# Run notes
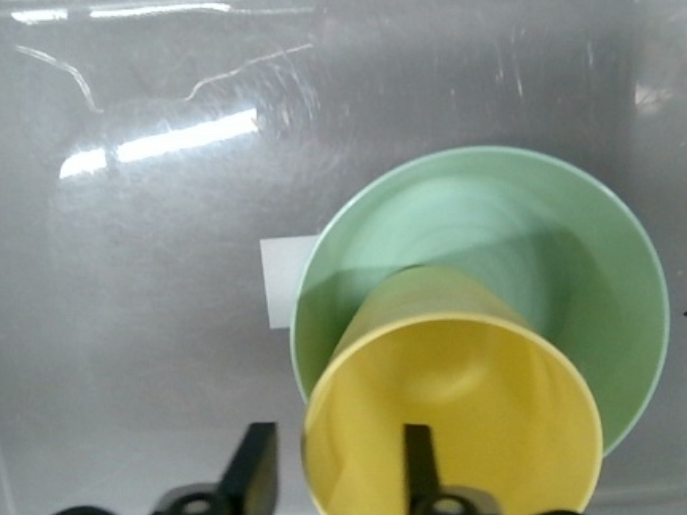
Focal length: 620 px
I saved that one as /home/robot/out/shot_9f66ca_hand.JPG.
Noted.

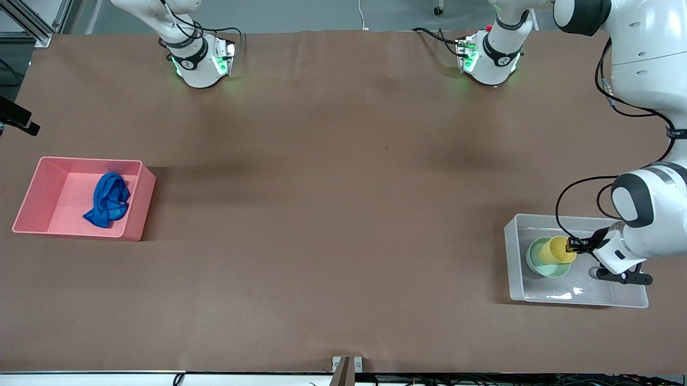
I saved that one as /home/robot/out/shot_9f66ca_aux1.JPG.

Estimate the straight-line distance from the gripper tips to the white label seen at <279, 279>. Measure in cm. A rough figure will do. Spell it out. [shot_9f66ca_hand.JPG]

Nine centimetres

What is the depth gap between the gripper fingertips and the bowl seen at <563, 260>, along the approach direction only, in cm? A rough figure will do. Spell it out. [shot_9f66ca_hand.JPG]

Seven centimetres

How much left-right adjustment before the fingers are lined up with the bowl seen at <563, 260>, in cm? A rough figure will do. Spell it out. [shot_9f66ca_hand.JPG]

Eight centimetres to the right

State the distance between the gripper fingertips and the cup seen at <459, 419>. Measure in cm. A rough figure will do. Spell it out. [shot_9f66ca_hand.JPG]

Seven centimetres

